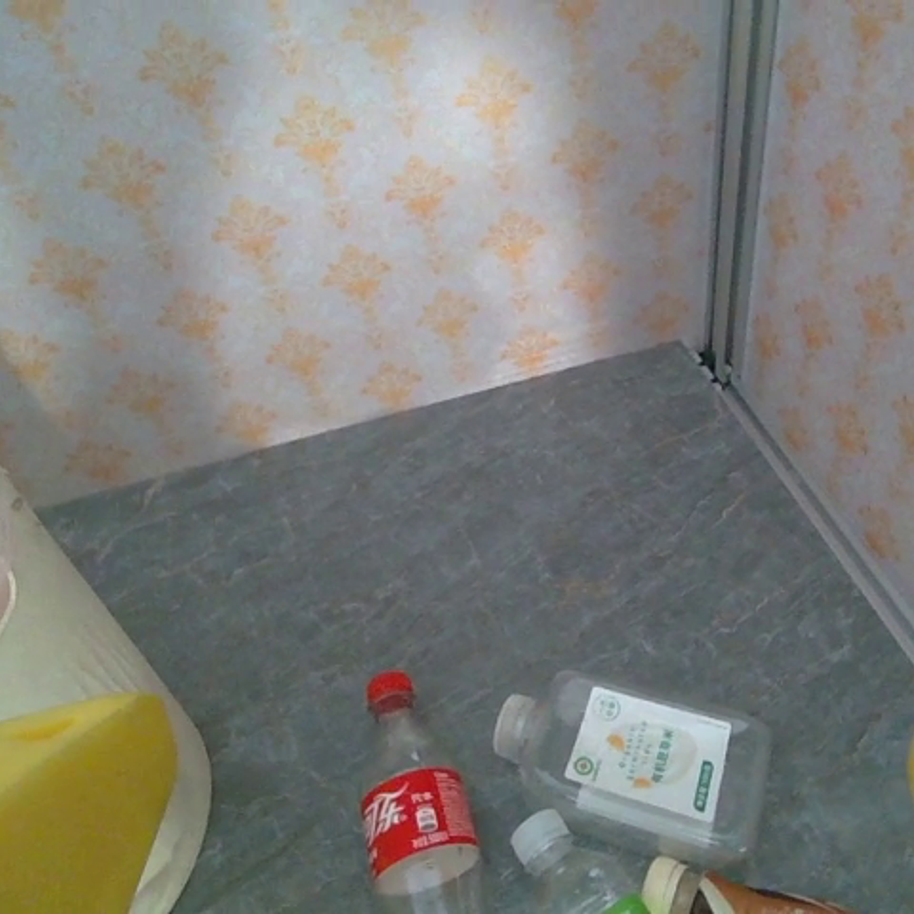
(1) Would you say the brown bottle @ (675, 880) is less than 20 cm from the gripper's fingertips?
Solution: No.
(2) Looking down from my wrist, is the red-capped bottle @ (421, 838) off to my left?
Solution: Yes.
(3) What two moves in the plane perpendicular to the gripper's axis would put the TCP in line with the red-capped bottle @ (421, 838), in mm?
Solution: 66 mm left / 298 mm down.
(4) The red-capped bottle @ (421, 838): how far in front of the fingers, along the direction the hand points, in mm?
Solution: Approx. 204 mm.
